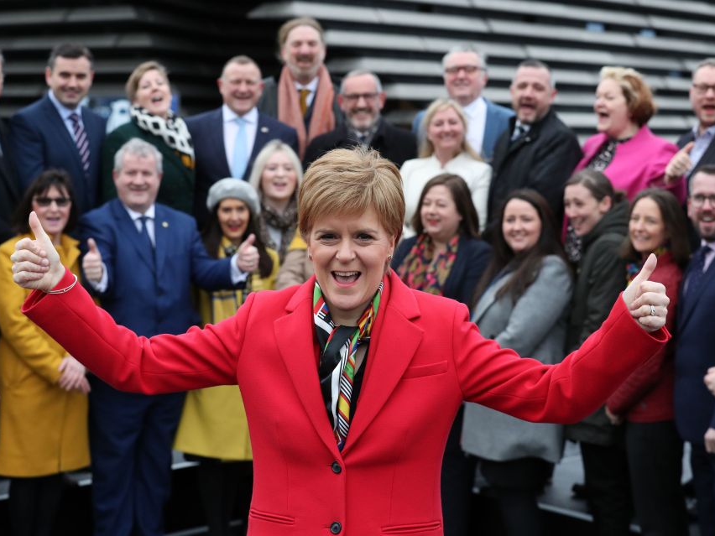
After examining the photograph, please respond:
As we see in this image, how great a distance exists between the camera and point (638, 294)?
2.27 metres

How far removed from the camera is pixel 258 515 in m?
2.47

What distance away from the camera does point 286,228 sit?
5.45 metres

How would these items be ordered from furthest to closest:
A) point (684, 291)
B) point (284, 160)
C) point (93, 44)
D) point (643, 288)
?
point (93, 44)
point (284, 160)
point (684, 291)
point (643, 288)

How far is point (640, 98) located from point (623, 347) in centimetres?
349

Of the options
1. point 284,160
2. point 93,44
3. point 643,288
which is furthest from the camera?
point 93,44

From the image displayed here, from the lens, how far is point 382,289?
2.56m

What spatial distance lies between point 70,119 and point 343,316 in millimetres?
3587

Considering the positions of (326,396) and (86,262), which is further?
(86,262)

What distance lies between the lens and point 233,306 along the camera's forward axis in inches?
202

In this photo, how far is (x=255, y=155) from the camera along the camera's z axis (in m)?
5.76

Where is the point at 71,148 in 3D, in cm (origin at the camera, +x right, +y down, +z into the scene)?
(-158, -66, 551)

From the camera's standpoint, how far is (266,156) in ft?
17.8

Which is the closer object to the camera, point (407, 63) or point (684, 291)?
point (684, 291)

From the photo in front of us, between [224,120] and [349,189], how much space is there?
3.60 metres

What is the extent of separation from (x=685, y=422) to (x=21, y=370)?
121 inches

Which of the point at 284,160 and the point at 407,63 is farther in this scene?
the point at 407,63

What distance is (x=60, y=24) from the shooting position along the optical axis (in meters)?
9.85

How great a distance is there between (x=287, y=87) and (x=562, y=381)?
4.27m

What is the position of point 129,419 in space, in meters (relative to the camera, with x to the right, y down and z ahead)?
(-1.10, 0.73, 4.81)

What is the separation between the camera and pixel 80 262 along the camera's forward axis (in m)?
4.97

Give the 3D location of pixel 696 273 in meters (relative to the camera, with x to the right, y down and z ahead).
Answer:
(1.51, 0.03, 4.49)

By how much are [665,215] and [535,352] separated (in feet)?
2.85
